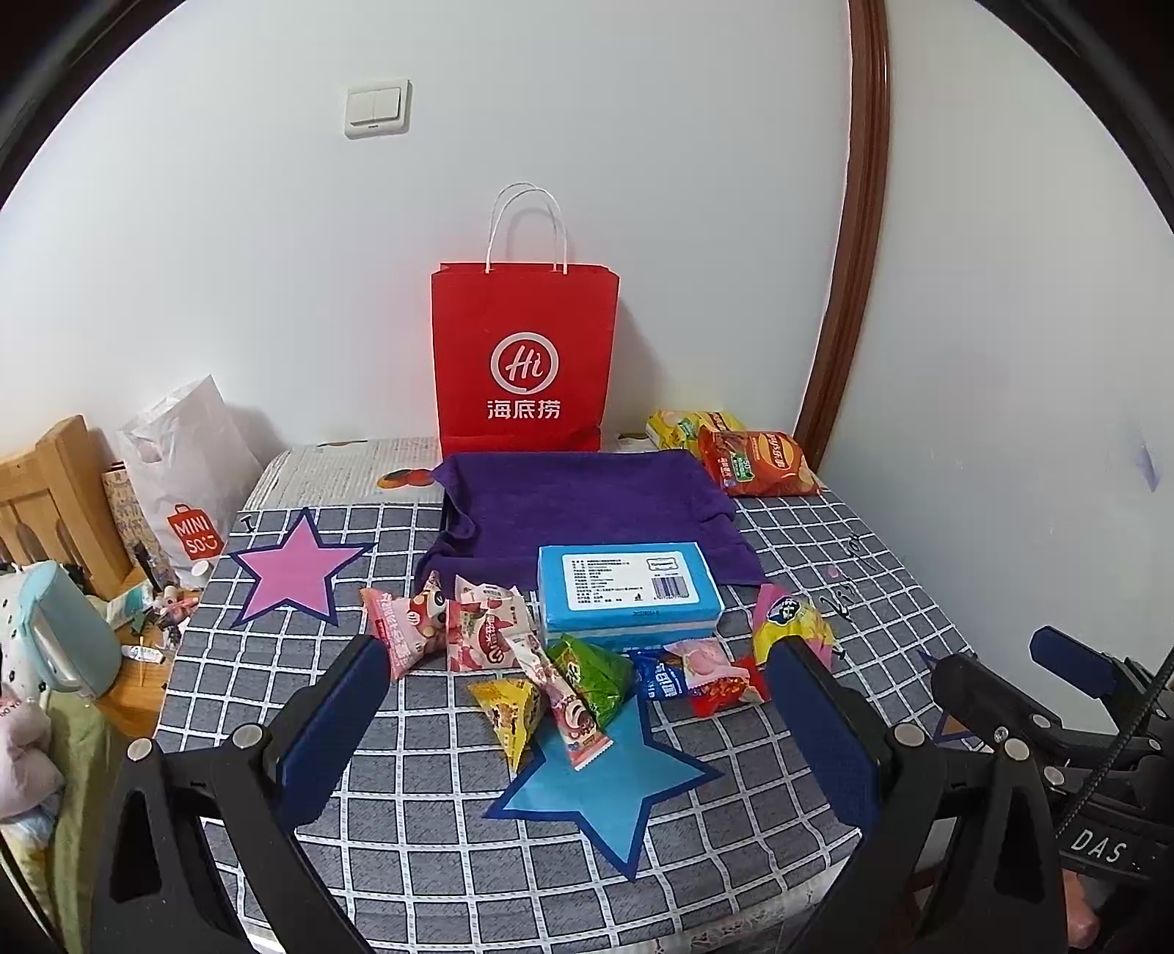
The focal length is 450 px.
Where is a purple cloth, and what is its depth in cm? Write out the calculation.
Pixel: (587, 500)
Endpoints: (440, 525), (737, 516)
Span in pixels = sqrt((737 - 440)^2 + (525 - 516)^2) = 297 px
Real span: about 34.7 cm
Depth = focal length * real span / span in pixels = 450 * 34.7 / 297 = 52.6 cm
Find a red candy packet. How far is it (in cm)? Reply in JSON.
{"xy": [723, 685], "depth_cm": 34.4}
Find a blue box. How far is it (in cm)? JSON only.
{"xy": [626, 591], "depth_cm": 37.9}
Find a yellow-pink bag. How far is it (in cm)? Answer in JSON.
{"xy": [792, 624], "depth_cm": 37.1}
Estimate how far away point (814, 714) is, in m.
0.082
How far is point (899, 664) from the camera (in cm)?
37.9
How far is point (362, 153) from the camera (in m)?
0.409
